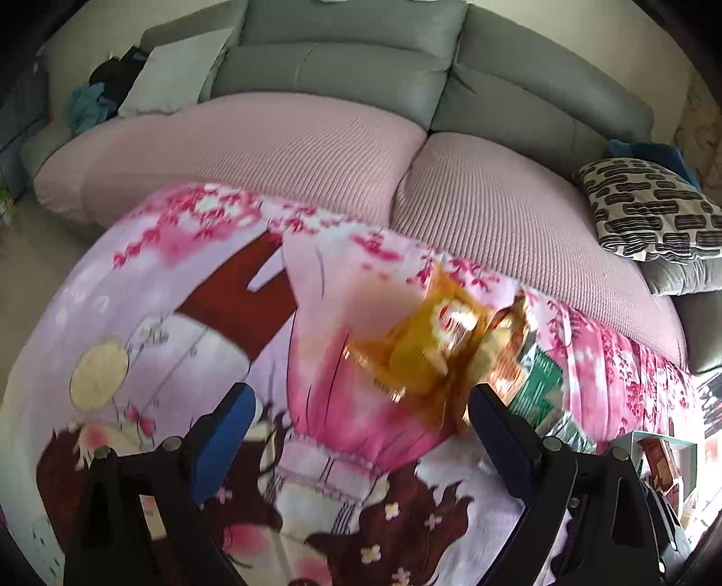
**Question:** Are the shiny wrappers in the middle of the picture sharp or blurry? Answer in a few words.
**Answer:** Somewhat blurry.

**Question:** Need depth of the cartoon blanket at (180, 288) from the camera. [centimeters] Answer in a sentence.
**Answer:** The depth of the cartoon blanket at (180, 288) is 18.8 centimetres.

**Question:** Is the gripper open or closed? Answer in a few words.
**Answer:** It is open.

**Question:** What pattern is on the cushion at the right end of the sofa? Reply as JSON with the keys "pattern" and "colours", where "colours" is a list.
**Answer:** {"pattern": "rows of rounded dark blocks", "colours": ["black", "beige"]}

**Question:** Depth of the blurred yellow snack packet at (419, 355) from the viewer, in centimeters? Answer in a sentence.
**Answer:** The z-distance from the camera to the blurred yellow snack packet at (419, 355) is 15.3 centimetres.

